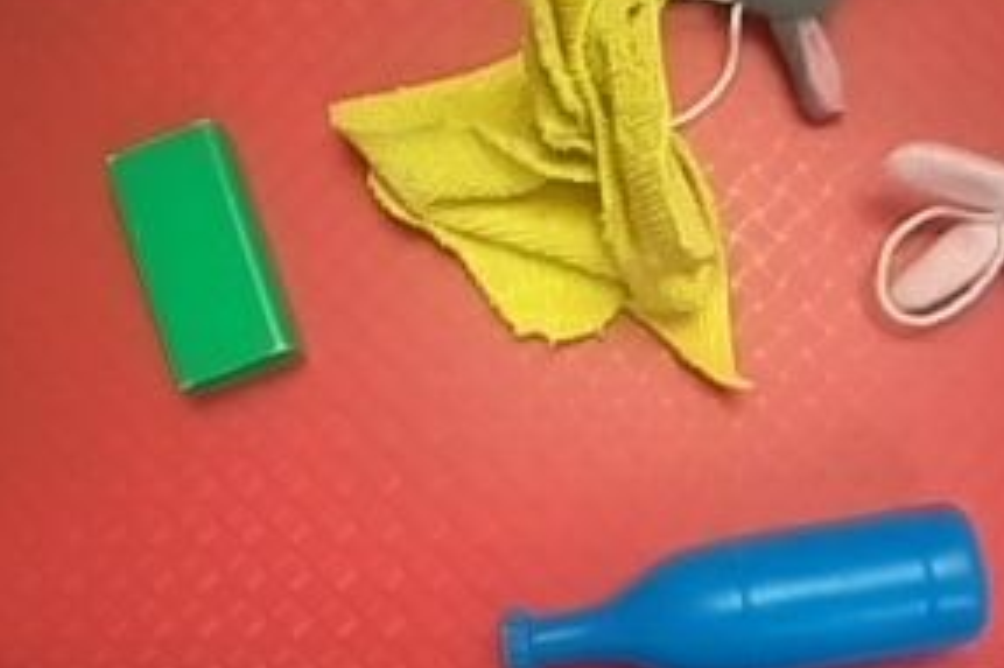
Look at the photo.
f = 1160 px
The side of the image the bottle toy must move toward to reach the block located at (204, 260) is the left.
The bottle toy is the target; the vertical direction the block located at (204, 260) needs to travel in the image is down.
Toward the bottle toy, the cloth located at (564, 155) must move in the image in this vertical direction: down.
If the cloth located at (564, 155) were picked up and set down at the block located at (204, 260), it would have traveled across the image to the left.
